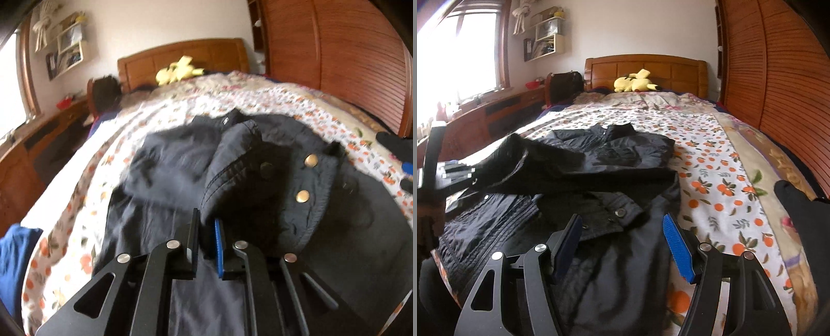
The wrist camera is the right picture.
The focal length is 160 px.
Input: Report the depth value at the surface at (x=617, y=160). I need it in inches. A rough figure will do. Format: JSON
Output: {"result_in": 15}
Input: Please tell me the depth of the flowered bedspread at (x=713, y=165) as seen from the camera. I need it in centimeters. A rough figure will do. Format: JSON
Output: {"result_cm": 39}
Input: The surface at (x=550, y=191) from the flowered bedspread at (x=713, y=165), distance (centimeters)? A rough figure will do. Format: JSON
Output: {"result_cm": 41}
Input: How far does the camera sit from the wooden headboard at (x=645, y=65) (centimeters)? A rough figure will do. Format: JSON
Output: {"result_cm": 150}
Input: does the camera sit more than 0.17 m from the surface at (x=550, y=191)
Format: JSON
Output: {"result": true}
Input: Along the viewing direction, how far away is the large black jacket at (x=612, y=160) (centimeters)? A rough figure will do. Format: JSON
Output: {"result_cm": 38}
